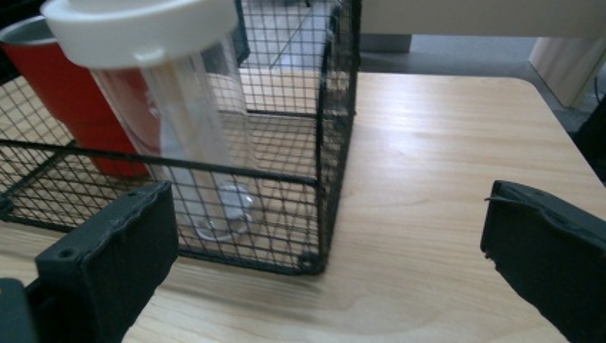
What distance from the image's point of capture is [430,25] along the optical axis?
4.595ft

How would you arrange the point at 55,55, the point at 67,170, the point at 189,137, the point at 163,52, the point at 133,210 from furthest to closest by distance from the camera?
the point at 67,170 > the point at 55,55 > the point at 189,137 > the point at 163,52 > the point at 133,210

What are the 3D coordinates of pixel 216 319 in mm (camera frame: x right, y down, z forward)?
(-58, 100, 209)

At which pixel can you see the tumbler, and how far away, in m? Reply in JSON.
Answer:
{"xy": [189, 122], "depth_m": 0.172}

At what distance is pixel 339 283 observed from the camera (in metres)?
0.222

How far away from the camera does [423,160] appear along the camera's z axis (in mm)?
311

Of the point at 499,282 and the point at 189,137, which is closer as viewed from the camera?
the point at 189,137

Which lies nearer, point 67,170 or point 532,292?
point 532,292

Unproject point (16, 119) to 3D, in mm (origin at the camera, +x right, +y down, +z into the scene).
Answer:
(-396, -72, 427)

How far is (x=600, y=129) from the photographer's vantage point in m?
1.201

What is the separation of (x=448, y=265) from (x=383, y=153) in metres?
0.132

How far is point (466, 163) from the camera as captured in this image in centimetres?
30.4

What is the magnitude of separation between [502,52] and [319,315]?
89.45 inches

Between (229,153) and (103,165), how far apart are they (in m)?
0.161

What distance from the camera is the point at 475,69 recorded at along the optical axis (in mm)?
1784

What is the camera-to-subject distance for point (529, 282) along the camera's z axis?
2.87 inches

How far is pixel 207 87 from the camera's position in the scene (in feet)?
0.553

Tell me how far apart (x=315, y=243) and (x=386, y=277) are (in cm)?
5.9
